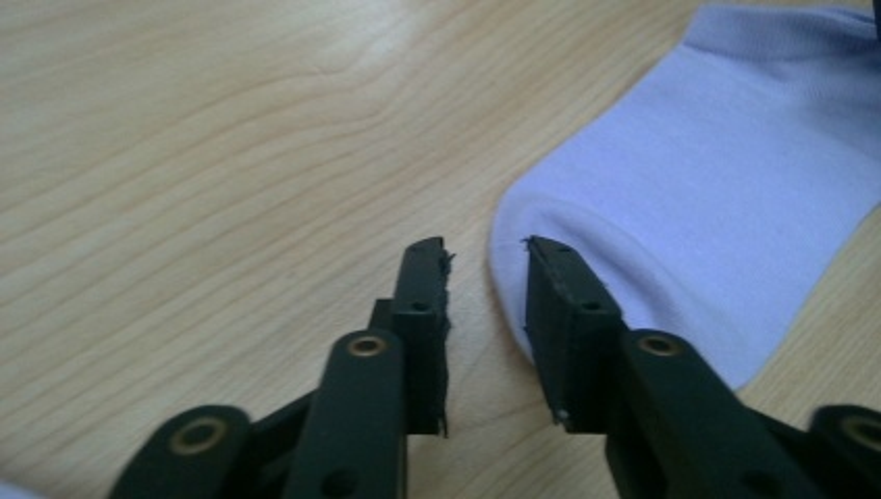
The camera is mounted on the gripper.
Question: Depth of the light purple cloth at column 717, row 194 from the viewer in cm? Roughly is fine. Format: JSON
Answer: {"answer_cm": 14}

